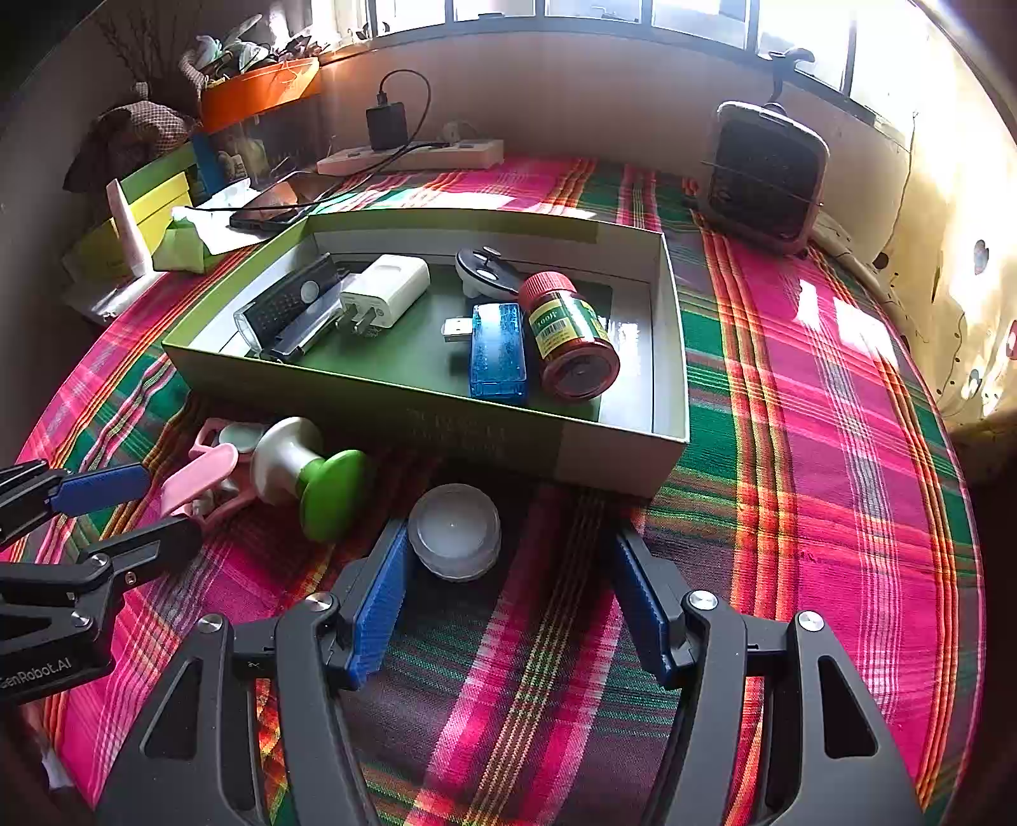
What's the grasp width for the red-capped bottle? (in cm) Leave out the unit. 2.7
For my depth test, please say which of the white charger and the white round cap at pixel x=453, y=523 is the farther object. white charger
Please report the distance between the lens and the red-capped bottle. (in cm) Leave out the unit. 13.9
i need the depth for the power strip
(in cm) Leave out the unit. 37.8
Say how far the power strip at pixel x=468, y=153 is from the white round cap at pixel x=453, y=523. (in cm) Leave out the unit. 44.0
